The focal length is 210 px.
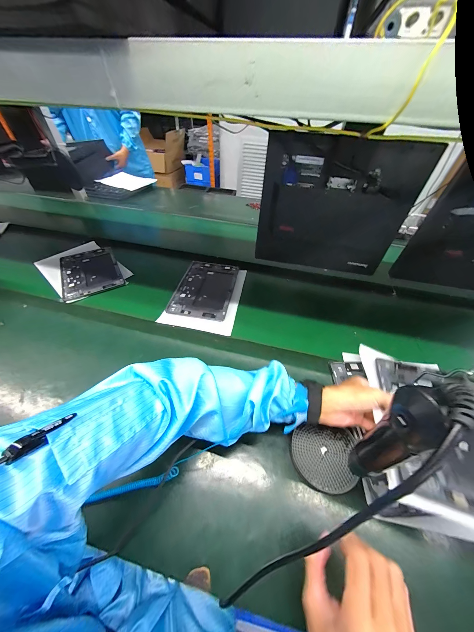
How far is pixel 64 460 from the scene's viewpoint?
0.582 feet

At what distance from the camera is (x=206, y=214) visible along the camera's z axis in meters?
1.109

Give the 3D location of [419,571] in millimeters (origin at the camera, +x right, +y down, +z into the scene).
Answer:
(251, 351, 290)

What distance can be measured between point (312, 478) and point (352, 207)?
0.593 meters

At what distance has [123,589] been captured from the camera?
0.338 m

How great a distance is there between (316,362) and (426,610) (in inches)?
13.77

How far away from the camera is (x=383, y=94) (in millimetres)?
195

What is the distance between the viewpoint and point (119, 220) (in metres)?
1.043

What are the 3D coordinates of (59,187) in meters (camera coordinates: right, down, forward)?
(-1.120, -0.810, 1.331)

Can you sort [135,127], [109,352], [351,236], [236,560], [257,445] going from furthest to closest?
[135,127]
[351,236]
[109,352]
[257,445]
[236,560]

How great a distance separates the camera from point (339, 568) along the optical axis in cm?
23.6

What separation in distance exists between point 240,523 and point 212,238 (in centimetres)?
94.2

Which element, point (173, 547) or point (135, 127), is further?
point (135, 127)

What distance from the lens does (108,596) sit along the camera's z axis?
0.330 meters

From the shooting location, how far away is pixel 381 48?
0.584 feet

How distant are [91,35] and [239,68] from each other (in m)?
0.150

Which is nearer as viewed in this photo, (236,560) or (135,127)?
(236,560)

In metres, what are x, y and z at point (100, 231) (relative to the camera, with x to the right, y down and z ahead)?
(-0.685, -0.425, 1.062)

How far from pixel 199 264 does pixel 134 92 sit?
0.516m

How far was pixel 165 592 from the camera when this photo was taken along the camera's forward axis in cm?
34.6

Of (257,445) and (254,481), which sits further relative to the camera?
(257,445)

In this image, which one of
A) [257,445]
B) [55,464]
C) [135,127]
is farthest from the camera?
[135,127]

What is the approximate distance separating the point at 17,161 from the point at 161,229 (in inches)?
32.96
